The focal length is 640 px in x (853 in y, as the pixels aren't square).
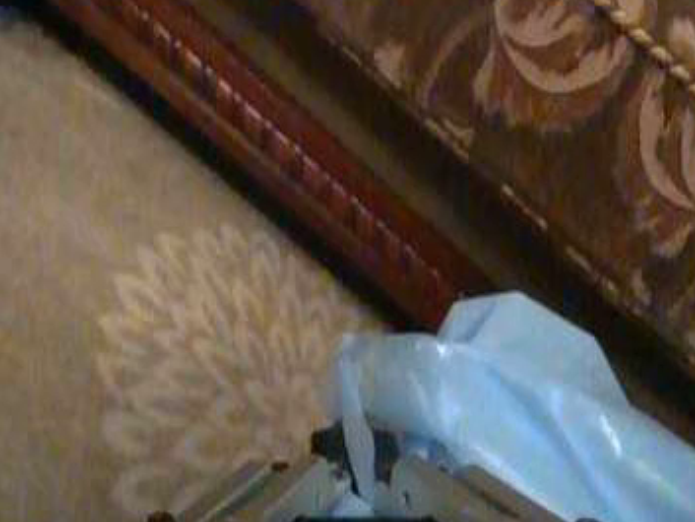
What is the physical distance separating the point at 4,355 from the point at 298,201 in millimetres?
347

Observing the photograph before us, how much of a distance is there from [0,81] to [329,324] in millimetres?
440

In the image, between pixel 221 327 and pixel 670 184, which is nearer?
pixel 670 184

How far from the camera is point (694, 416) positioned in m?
0.841

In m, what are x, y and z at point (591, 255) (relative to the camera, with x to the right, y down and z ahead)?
(0.246, -0.005, 0.660)

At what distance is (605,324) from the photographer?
795 mm

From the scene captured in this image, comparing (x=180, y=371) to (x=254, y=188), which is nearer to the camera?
(x=180, y=371)

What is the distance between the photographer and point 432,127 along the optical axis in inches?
25.02

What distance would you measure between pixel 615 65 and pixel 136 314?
49.5 cm

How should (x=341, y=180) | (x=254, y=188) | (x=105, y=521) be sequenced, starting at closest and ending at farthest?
(x=105, y=521) → (x=341, y=180) → (x=254, y=188)

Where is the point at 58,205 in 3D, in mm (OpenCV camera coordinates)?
(-299, -43, 646)

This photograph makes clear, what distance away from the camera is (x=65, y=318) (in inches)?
22.92

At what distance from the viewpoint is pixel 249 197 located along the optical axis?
86.2 centimetres

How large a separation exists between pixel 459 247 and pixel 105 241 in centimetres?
40.9

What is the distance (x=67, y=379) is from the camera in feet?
1.810

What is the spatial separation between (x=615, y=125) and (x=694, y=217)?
0.113 m

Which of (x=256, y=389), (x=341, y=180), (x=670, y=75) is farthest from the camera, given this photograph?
(x=341, y=180)

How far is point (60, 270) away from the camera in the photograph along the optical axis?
0.606m

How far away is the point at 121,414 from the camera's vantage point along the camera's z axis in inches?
22.27

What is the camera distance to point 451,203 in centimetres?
75.7

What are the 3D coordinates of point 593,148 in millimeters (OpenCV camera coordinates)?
(236, -82, 624)

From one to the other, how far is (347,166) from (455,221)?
0.139 meters
